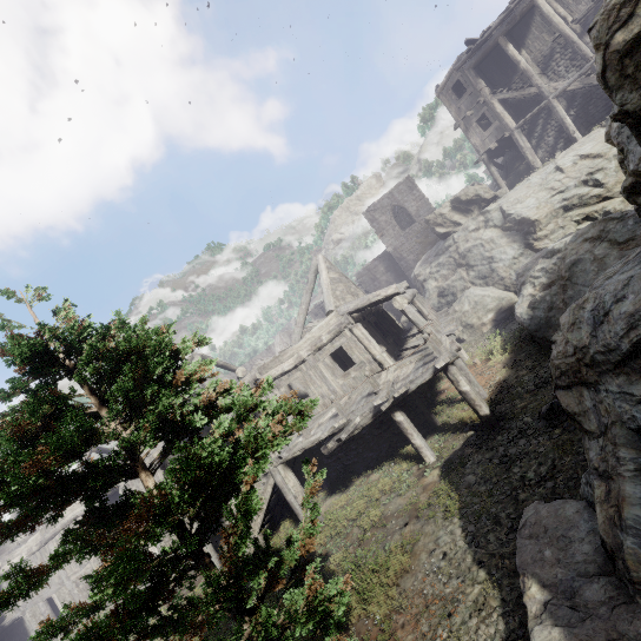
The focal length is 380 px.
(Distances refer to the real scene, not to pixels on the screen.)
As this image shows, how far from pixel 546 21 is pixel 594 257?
20.2 metres

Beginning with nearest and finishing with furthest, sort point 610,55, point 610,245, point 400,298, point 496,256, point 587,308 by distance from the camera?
point 610,55 → point 587,308 → point 610,245 → point 400,298 → point 496,256

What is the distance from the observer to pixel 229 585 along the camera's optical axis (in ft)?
14.5

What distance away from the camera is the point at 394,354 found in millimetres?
16712

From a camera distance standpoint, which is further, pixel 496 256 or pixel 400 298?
pixel 496 256

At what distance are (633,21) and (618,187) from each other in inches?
701

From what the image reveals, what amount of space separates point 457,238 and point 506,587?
66.5 ft

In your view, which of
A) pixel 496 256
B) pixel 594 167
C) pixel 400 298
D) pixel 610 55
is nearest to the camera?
pixel 610 55

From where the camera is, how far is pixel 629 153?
17.3 feet

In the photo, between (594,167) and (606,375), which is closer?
(606,375)

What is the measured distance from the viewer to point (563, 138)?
933 inches

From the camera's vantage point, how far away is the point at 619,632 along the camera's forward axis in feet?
12.8

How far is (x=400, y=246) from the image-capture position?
38866mm

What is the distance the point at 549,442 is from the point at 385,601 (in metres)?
5.05

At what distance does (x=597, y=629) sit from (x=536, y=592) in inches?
43.9

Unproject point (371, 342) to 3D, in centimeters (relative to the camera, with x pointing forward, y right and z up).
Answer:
(1429, 194, -83)

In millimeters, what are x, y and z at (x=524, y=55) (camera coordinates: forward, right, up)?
(23392, 12753, 16495)

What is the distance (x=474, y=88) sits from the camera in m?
24.3

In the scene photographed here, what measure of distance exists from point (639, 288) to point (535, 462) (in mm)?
4743

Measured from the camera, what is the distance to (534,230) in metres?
19.0

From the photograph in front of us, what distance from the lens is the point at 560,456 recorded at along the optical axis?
8.18 m

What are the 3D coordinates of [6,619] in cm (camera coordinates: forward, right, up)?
(2242, -1858, -1768)

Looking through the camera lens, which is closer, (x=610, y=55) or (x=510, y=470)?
(x=610, y=55)
